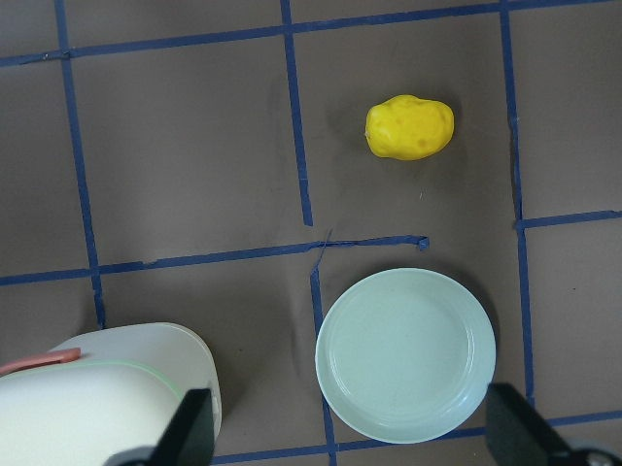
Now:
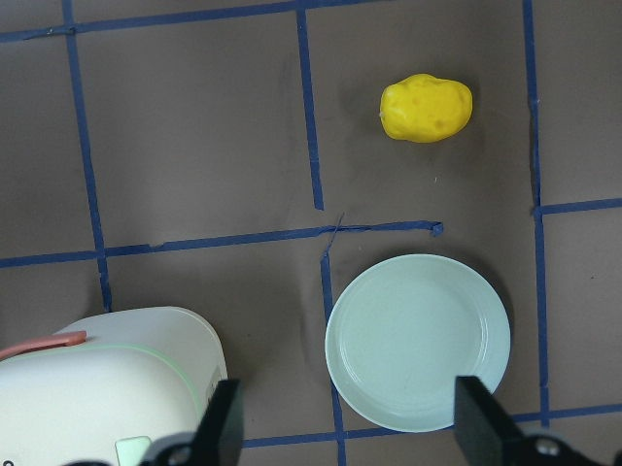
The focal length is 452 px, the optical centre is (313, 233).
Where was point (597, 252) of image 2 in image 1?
[578, 264]
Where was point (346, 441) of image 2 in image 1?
[338, 453]
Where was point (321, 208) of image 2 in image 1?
[310, 224]
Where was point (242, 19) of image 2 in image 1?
[232, 44]
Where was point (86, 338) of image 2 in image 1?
[81, 355]
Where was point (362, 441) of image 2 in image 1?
[353, 453]
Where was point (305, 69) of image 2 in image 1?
[293, 91]
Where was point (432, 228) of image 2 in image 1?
[418, 243]
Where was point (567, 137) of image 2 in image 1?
[546, 153]
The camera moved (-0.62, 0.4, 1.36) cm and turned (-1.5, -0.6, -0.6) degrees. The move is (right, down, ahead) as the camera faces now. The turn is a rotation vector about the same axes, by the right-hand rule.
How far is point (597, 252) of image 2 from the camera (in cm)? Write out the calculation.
In image 1: (578, 264)
Lens distortion: small
With the camera's turn undone = (578, 264) rotated by (1.5, 0.6, 0.6) degrees = (584, 255)
Shift in x = 584 - 597 = -13 px
Pixels from centre = 584 - 313 = 271 px
Depth = (focal length · move right - pixels from centre · move ahead) / shift = (452 · (-0.62) - 271 · 1.36) / (-13) = (-280.24 - 368.56) / (-13) = -648.8 / (-13) = 49.9 cm
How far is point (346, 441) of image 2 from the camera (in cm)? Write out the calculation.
In image 1: (338, 453)
Lens distortion: small
With the camera's turn undone = (338, 453) rotated by (1.5, 0.6, 0.6) degrees = (340, 439)
Shift in x = 340 - 346 = -6 px, too small to triangulate
Depth by eye ≈ 52.6 cm
